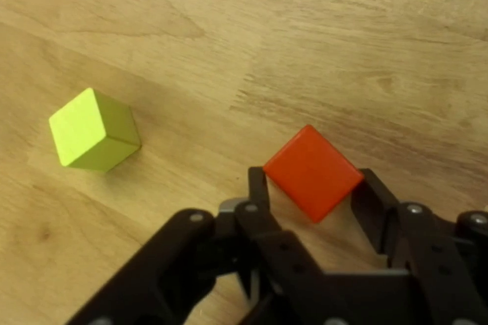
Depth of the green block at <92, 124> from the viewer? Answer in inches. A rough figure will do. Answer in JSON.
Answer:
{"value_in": 7}
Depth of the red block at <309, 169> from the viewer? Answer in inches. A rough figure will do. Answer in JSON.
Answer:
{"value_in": 6}
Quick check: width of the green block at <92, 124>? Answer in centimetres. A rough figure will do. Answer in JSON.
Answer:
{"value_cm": 5}
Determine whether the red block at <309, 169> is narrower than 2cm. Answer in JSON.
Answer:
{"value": false}
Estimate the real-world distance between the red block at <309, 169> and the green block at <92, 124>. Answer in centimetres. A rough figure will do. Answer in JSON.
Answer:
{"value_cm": 11}
